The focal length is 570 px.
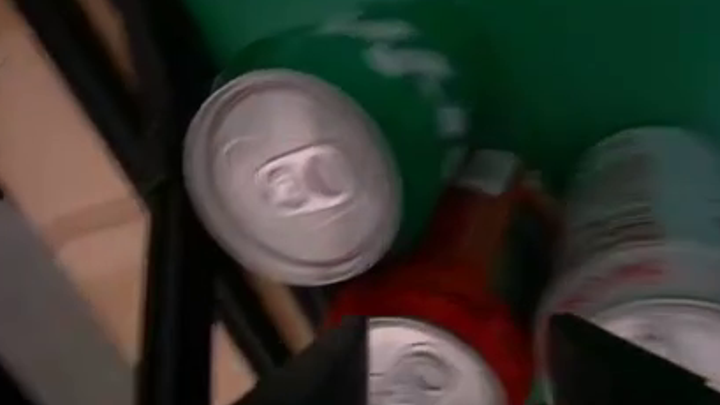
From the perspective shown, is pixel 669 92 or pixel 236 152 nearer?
pixel 236 152

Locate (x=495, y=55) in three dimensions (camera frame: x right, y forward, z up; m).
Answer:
(0.054, 0.225, 0.058)

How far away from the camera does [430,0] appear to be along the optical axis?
0.226m

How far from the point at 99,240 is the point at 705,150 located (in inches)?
12.62

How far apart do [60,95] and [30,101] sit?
0.023 m

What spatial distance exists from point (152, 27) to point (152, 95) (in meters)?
0.029

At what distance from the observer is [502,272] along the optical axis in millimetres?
150

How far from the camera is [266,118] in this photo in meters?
0.128

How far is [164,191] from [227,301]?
9.6 cm

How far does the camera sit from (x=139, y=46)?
24.8 cm

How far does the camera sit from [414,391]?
144 millimetres

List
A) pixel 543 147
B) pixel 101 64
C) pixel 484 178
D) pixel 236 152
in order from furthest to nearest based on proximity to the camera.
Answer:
1. pixel 101 64
2. pixel 543 147
3. pixel 484 178
4. pixel 236 152

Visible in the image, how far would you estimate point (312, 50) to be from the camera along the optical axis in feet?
0.420

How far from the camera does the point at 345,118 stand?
4.86 inches

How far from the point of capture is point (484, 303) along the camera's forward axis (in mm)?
139

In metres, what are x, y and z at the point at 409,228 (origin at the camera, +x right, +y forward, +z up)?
(0.012, 0.137, -0.006)

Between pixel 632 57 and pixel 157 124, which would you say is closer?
pixel 632 57

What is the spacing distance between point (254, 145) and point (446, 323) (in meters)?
0.062

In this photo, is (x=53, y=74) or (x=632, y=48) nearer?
(x=632, y=48)

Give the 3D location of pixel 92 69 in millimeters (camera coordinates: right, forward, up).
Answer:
(-125, 281, 62)

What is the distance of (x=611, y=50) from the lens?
0.209 m

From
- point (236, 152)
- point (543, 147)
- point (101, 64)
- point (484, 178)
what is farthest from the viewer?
point (101, 64)

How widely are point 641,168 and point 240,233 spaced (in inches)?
4.66
